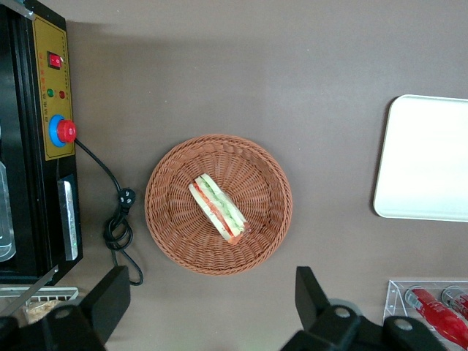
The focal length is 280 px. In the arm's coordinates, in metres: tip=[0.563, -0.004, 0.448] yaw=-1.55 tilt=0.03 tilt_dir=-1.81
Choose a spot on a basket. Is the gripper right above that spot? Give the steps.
Basket: pixel (243, 168)
Going straight down, the gripper lands at: (223, 168)
Offset right in the image ≈ 0.040 m
Offset up in the image ≈ 0.001 m
Image right, in the arm's axes = (cos(yaw), sin(yaw)) = (cos(-1.55), sin(-1.55)) = (0.021, -1.000)
Image up, in the arm's axes = (-sin(yaw), cos(yaw)) = (1.000, 0.021)
Move = offset right × image right + offset up × image up = 0.040 × (0.021, -1.000) + 0.001 × (1.000, 0.021) = (0.002, -0.040) m
New position = tip + move = (0.563, -0.004) + (0.002, -0.040) = (0.565, -0.044) m
Length of the move = √(0.002² + (-0.040)²) = 0.040 m
Lined up (within 0.02 m)? 0.040 ≥ 0.02, so no
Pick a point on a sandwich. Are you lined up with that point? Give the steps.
Sandwich: pixel (216, 205)
Going straight down, the gripper lands at: (223, 168)
Offset right in the image ≈ -0.013 m
Offset up in the image ≈ -0.058 m
Image right, in the arm's axes = (cos(yaw), sin(yaw)) = (cos(-1.55), sin(-1.55)) = (0.021, -1.000)
Image up, in the arm's axes = (-sin(yaw), cos(yaw)) = (1.000, 0.021)
Move = offset right × image right + offset up × image up = -0.013 × (0.021, -1.000) + (-0.058) × (1.000, 0.021) = (-0.058, 0.012) m
New position = tip + move = (0.563, -0.004) + (-0.058, 0.012) = (0.505, 0.008) m
Length of the move = √((-0.058)² + 0.012²) = 0.059 m
Lined up (within 0.02 m)? 0.059 ≥ 0.02, so no
